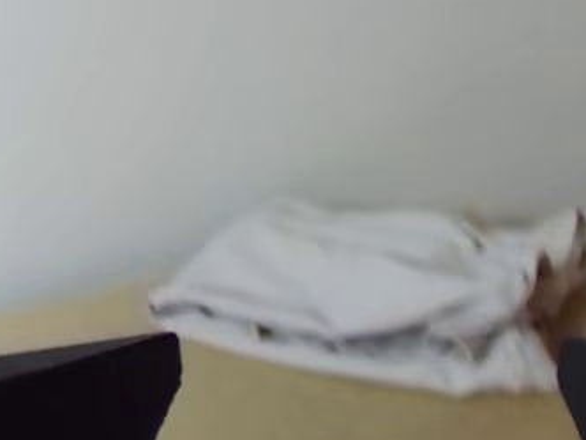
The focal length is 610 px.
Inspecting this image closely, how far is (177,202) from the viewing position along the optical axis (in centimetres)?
59.6

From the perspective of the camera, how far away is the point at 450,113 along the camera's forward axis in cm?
61.4

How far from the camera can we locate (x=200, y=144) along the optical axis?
58.6 cm

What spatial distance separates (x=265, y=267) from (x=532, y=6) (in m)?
0.408

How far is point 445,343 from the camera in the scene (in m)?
0.333

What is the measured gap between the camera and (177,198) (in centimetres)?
59.6

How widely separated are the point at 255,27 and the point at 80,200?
0.241 m

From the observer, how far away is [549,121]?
2.073 ft

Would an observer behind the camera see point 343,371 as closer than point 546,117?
Yes

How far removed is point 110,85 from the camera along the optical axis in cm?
55.7

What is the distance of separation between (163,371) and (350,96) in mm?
520

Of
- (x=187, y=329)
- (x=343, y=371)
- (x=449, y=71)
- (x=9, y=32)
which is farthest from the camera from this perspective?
(x=449, y=71)

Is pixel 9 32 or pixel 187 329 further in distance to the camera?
pixel 9 32

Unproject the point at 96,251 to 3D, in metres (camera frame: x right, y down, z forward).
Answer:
(-0.201, 0.033, 0.597)

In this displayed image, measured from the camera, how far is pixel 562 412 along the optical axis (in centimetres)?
28.5

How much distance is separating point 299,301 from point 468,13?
1.205ft

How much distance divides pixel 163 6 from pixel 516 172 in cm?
41.5

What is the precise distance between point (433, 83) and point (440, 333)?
1.152 feet

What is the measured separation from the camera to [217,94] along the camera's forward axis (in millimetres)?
575

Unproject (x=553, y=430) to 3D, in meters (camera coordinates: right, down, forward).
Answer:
(0.129, 0.109, 0.275)

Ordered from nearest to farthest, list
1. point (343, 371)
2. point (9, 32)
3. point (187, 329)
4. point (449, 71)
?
point (343, 371) → point (187, 329) → point (9, 32) → point (449, 71)

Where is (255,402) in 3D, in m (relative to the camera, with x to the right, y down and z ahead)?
(-0.025, 0.112, 0.362)

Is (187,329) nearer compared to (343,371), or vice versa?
(343,371)
